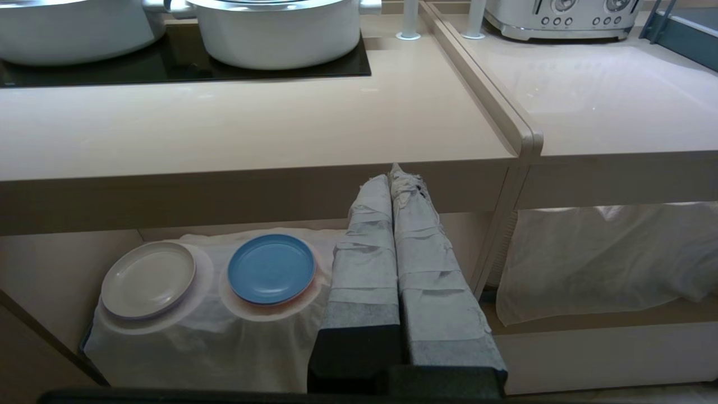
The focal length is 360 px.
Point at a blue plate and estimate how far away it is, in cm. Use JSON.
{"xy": [270, 271], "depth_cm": 84.3}
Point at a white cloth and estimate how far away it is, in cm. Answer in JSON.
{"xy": [602, 258], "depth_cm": 80.6}
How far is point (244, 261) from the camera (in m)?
0.856
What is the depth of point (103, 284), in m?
0.794
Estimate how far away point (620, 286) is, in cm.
84.7
